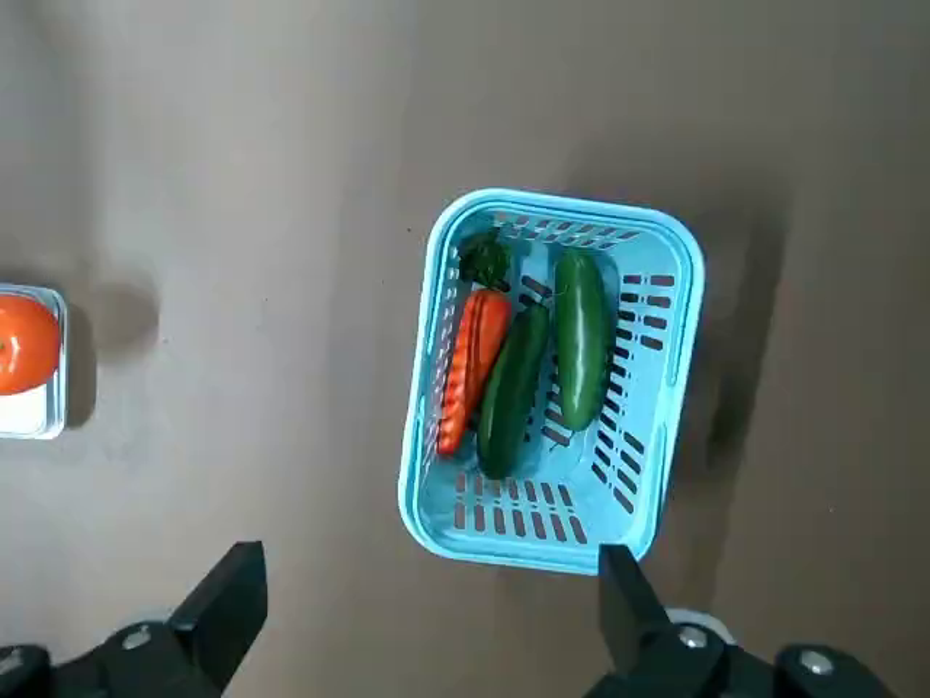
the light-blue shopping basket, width 200 millimetres
